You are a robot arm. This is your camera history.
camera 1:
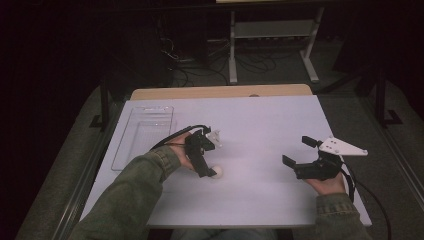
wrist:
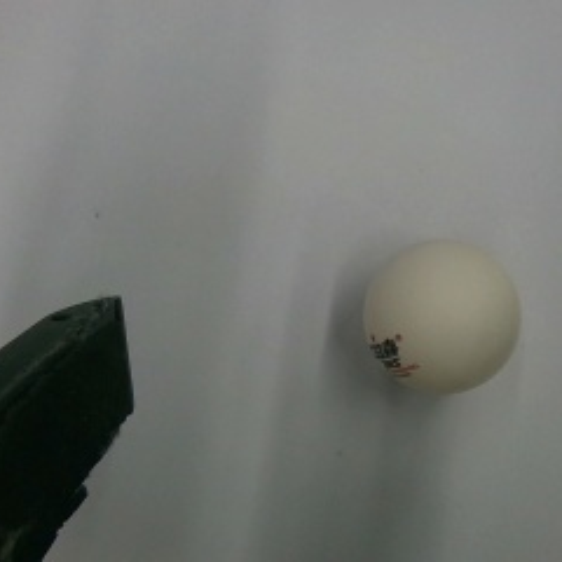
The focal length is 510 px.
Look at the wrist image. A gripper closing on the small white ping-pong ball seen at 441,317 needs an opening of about 0.038 m.
